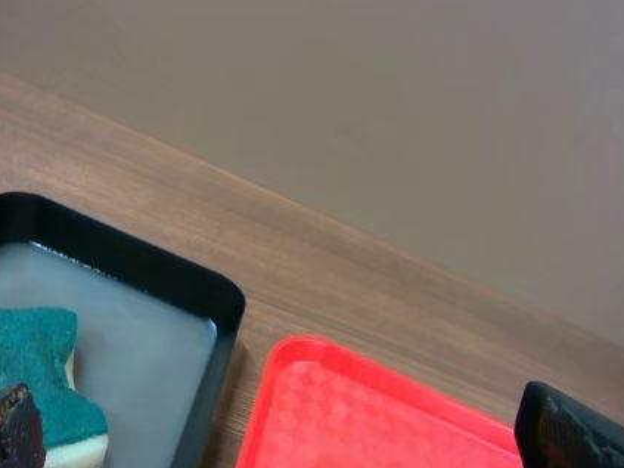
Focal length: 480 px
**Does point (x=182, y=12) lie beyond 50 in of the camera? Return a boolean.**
False

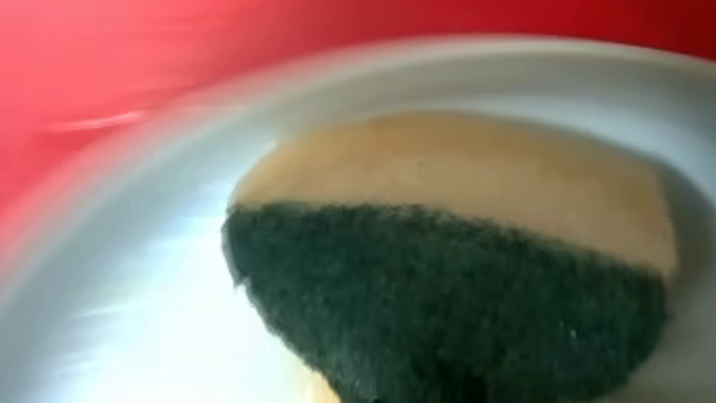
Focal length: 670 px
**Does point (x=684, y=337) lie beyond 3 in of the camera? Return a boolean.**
True

